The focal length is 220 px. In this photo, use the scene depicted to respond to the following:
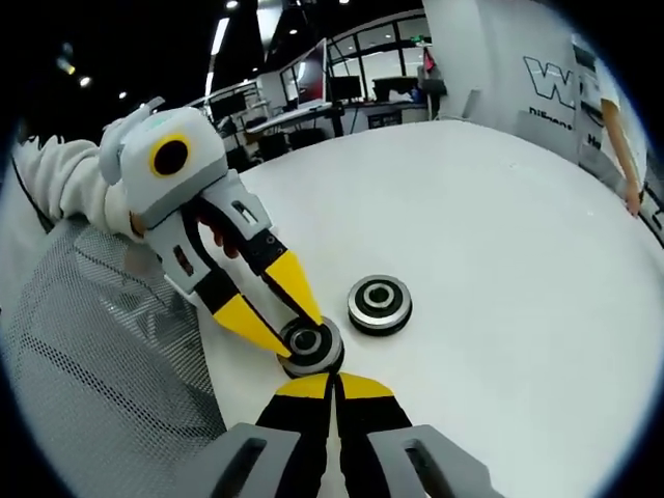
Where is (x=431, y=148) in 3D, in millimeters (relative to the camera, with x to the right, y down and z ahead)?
(204, -244, 385)

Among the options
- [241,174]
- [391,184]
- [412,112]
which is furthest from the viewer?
[412,112]

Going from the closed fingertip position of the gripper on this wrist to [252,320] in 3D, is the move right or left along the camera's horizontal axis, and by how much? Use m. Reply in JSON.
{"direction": "left", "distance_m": 0.049}

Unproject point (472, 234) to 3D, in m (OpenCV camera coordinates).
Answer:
(0.138, -0.029, 0.188)

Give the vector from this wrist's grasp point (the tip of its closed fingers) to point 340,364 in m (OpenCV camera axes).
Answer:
(0.000, 0.001, 0.002)

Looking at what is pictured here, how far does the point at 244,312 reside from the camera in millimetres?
111

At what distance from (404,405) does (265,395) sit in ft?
0.29

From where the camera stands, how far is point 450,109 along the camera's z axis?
56.53 inches

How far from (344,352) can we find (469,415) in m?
0.09

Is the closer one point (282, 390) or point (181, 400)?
point (282, 390)

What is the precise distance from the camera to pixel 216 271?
11.7cm

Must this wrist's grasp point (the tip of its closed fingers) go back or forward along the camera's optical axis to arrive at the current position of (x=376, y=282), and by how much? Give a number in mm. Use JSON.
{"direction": "forward", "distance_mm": 23}

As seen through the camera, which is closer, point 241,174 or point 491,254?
point 491,254

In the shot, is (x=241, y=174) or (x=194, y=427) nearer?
(x=194, y=427)

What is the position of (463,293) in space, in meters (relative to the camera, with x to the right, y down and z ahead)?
(0.099, 0.022, 0.147)

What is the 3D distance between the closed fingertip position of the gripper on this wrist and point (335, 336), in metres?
0.02

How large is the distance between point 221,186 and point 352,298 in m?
0.12

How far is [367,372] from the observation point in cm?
12.3

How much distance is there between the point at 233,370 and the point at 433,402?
0.451 ft

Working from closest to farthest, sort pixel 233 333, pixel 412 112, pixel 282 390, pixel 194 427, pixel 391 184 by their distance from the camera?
pixel 282 390, pixel 194 427, pixel 233 333, pixel 391 184, pixel 412 112

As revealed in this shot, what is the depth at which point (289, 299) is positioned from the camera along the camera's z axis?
5.00 inches

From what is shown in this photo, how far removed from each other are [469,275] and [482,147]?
1.438 feet

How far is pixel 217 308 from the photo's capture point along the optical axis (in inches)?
4.29

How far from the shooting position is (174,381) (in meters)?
0.12

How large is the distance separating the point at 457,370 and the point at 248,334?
0.414 feet

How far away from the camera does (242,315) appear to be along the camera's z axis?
0.11 m

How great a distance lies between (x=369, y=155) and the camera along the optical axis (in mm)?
393
